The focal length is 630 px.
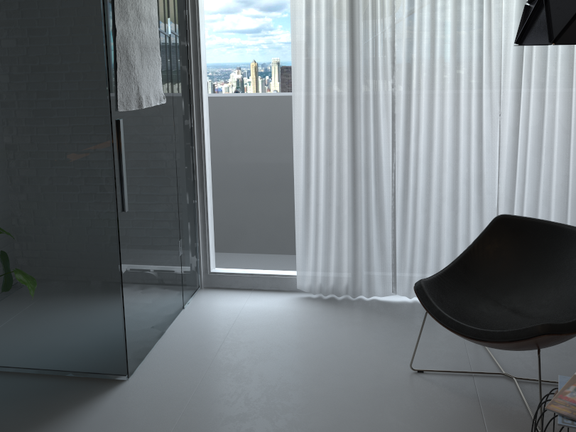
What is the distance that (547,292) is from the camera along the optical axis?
310cm

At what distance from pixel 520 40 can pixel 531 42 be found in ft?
0.20

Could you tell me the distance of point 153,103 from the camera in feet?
10.8

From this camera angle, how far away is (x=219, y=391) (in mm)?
3043

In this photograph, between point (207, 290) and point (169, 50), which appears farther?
point (207, 290)

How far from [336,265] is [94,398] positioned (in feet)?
5.49

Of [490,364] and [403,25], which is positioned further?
[403,25]

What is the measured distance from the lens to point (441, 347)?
342cm

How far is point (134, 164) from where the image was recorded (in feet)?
10.2

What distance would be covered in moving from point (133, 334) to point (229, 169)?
1.34 meters

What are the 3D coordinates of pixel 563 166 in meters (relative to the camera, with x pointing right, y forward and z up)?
(1.59, 3.63, 0.29)

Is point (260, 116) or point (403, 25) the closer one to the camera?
point (403, 25)

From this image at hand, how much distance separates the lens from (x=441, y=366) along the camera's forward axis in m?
3.22

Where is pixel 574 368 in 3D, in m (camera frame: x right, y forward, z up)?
(1.40, 3.19, -0.73)

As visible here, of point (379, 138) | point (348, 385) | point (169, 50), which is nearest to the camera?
point (348, 385)

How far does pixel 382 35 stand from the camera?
3.59 meters

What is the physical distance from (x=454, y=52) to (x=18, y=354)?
9.36ft

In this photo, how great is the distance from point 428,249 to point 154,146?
1769 mm

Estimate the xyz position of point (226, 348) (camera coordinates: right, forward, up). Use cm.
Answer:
(-33, 346, -70)

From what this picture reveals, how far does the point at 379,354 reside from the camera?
3.35m

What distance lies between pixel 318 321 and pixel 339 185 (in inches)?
32.4

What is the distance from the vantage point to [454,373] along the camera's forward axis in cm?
316

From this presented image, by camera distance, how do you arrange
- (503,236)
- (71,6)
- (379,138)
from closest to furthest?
(71,6)
(503,236)
(379,138)
